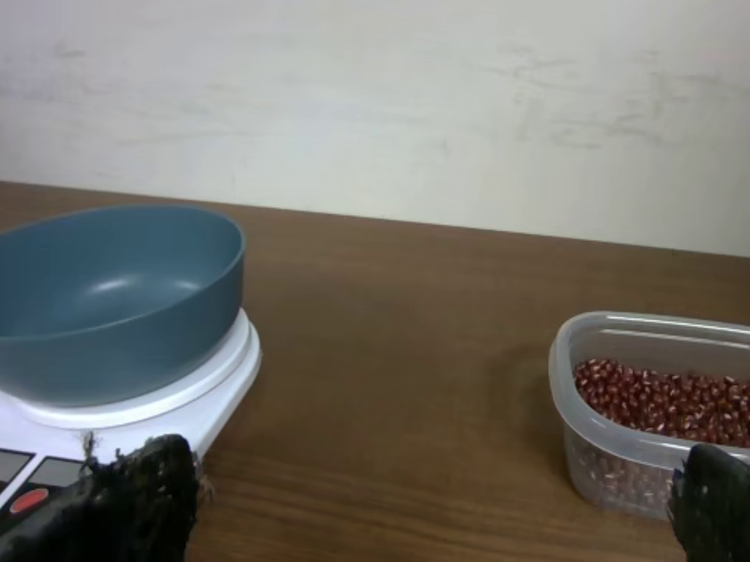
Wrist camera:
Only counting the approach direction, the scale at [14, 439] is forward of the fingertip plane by 6 in.
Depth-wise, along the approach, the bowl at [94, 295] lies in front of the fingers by 10 in.
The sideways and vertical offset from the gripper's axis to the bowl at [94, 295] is 10 in left and 4 in down.
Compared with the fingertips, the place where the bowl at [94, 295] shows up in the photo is higher.
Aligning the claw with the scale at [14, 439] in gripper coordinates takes 9 in left and 5 in down.
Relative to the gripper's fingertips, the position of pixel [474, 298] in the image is higher.
